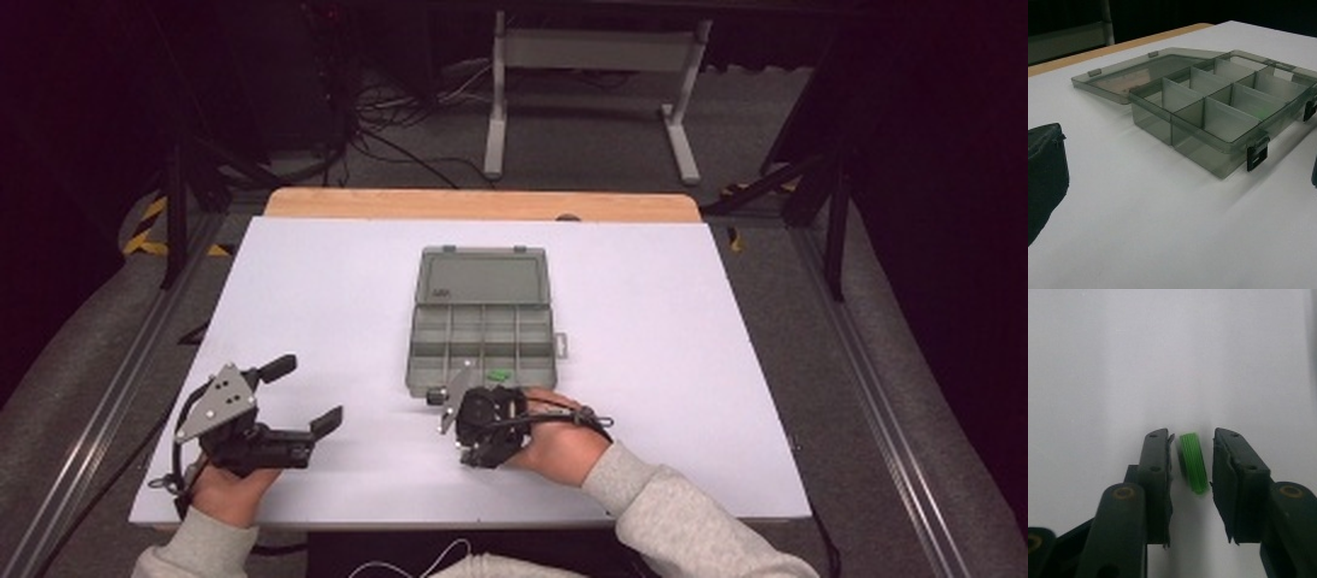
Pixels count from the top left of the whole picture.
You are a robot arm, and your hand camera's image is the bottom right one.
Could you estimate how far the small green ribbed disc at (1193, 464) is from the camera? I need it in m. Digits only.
0.107
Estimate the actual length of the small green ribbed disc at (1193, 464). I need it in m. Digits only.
0.025
